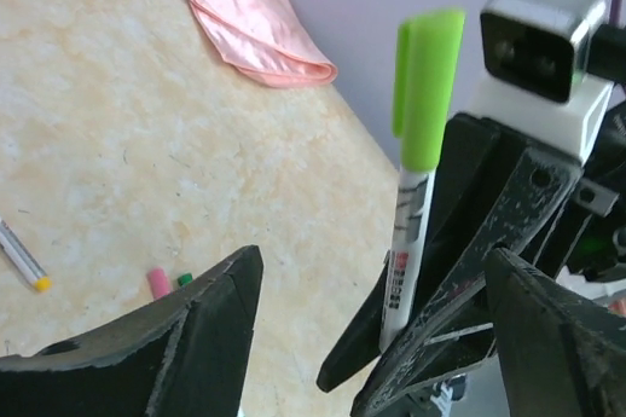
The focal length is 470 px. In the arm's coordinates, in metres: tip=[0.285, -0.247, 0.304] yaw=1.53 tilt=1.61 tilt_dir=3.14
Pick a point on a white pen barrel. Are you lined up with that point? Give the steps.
White pen barrel: pixel (416, 185)
Going straight down, the gripper lands at: (375, 259)
Offset right in the image ~ -0.015 m (as if seen from straight overhead; perspective puts the point's pixel right of the landing spot)
Offset up in the image ~ 0.000 m
Image right, in the arm's axes = (cos(yaw), sin(yaw)) = (cos(1.53), sin(1.53)) = (0.041, 0.999)
Image up, in the arm's axes = (-sin(yaw), cos(yaw)) = (-0.999, 0.041)
Move = offset right * image right + offset up * image up = -0.015 * (0.041, 0.999) + 0.000 * (-0.999, 0.041) = (-0.001, -0.015) m
Goal = tip + move = (0.285, -0.247) + (-0.001, -0.015) = (0.284, -0.262) m
Length of the move = sqrt((-0.001)**2 + (-0.015)**2) = 0.015 m
Lined up (within 0.02 m)? 0.015 < 0.02, so yes
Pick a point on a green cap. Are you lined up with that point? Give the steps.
Green cap: pixel (432, 35)
Going straight down, the gripper lands at: (375, 259)
Offset right in the image ~ -0.043 m (as if seen from straight overhead; perspective puts the point's pixel right of the landing spot)
Offset up in the image ~ 0.002 m
Image right, in the arm's axes = (cos(yaw), sin(yaw)) = (cos(1.53), sin(1.53)) = (0.041, 0.999)
Image up, in the arm's axes = (-sin(yaw), cos(yaw)) = (-0.999, 0.041)
Move = offset right * image right + offset up * image up = -0.043 * (0.041, 0.999) + 0.002 * (-0.999, 0.041) = (-0.004, -0.043) m
Goal = tip + move = (0.285, -0.247) + (-0.004, -0.043) = (0.281, -0.290) m
Length of the move = sqrt((-0.004)**2 + (-0.043)**2) = 0.043 m
Lined up (within 0.02 m)? 0.043 >= 0.02, so no
